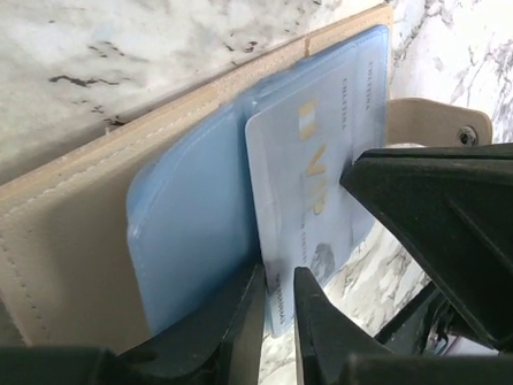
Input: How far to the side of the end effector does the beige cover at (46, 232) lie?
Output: Left by 3.9 cm.
